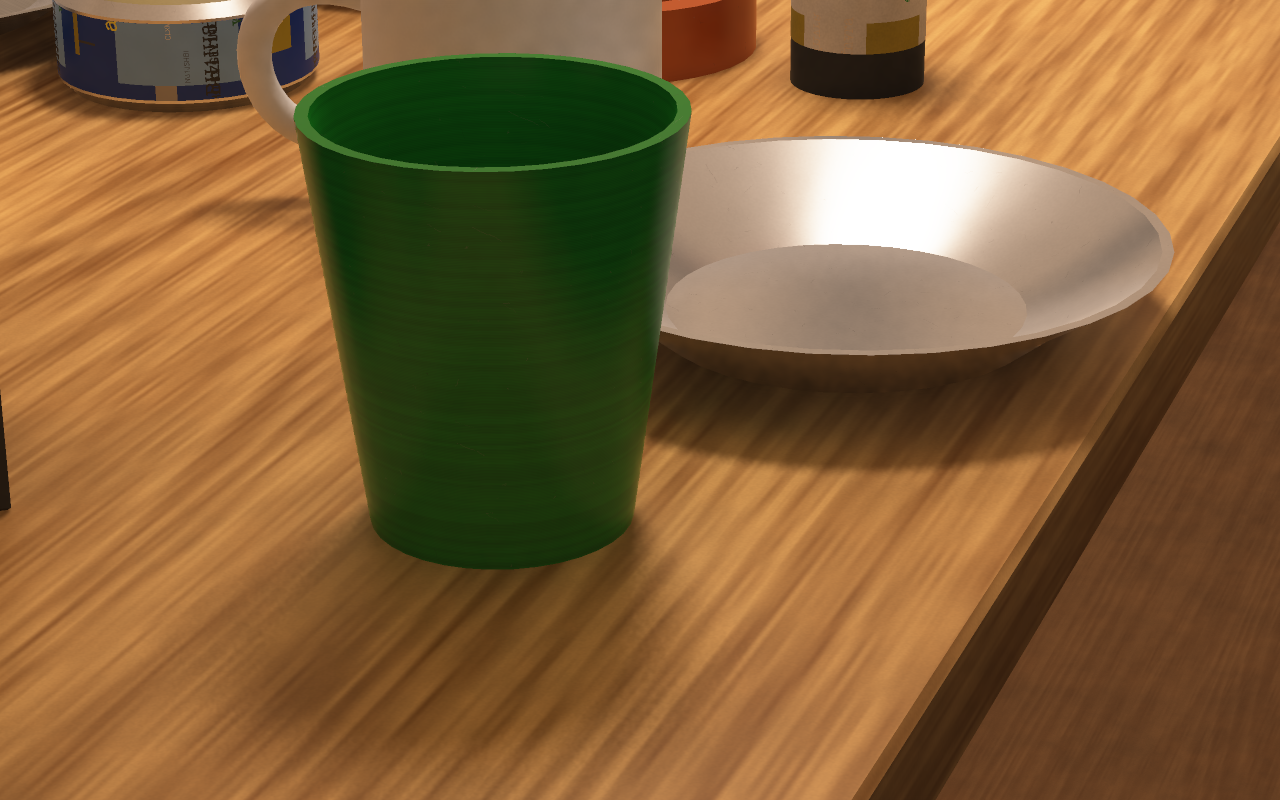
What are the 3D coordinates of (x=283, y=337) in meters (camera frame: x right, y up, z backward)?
(-0.092, 0.016, -0.783)

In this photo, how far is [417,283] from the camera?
62.4cm

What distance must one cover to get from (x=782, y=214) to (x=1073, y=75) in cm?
19.4

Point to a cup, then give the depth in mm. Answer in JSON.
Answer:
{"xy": [496, 292], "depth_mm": 622}

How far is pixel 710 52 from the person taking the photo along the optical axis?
3.267 ft

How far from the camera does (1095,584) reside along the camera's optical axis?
2.309 m

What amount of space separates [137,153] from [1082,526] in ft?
1.128

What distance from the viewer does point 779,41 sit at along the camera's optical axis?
103.4 centimetres

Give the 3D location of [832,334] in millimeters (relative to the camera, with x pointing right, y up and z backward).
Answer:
(49, 17, -772)

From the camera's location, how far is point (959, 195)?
0.840m

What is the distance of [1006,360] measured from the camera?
29.48 inches

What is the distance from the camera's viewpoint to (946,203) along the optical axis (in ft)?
2.753

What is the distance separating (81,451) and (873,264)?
0.226 meters

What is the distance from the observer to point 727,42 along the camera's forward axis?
1.001 m

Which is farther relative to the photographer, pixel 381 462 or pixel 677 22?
pixel 677 22

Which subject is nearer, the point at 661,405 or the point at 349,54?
the point at 661,405

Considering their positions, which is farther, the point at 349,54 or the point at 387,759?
the point at 349,54

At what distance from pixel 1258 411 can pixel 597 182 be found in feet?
6.806
